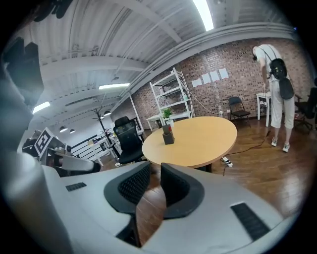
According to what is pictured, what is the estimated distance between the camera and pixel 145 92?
3396mm

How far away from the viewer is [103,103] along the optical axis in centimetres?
424.0

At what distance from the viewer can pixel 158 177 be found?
112.3 cm

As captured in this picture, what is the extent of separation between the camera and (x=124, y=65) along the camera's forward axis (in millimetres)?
1798

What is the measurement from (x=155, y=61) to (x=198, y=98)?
1.863m

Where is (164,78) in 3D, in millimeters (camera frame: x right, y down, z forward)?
(233, -1422, 2010)

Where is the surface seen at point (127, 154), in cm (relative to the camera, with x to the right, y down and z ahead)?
(-53.7, 51.4, 127.8)

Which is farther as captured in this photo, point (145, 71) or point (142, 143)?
point (145, 71)

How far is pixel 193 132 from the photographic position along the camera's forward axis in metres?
0.681

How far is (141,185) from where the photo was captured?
0.075 metres

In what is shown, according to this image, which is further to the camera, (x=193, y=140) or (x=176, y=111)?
(x=176, y=111)

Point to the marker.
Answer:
[169, 129]

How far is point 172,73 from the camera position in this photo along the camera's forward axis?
1789mm

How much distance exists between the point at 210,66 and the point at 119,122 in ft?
9.445

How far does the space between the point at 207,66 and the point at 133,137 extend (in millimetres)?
2816

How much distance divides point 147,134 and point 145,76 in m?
2.757

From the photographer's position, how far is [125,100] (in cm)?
460.9

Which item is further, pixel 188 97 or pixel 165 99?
pixel 165 99
